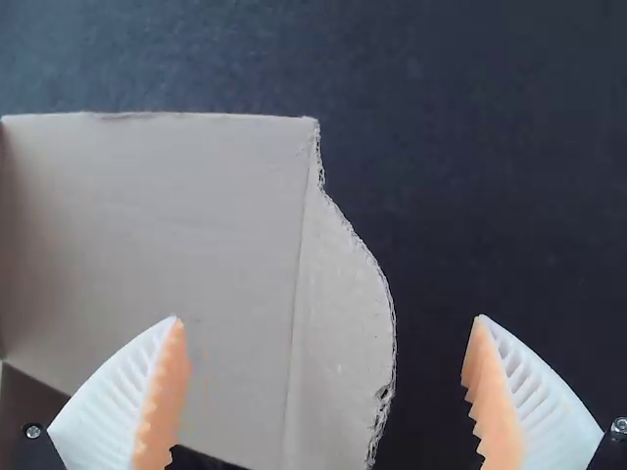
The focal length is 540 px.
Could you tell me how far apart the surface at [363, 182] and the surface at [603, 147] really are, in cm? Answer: Around 14.5 centimetres.
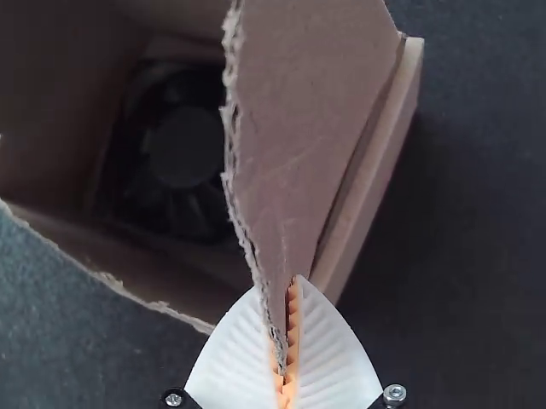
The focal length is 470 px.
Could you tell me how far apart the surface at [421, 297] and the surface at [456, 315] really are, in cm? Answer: Around 2.2 centimetres.
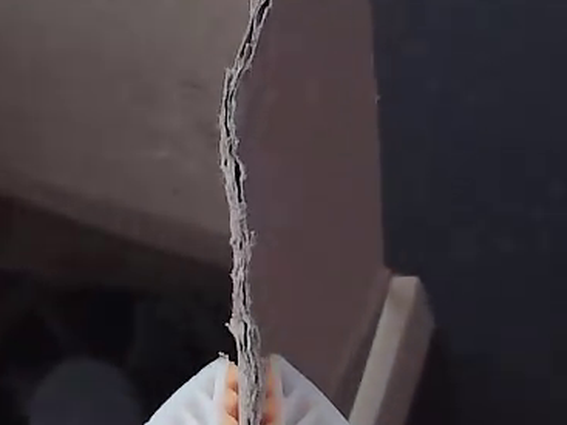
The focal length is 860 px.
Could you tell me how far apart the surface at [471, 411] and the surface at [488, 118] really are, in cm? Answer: Around 10.3 centimetres.
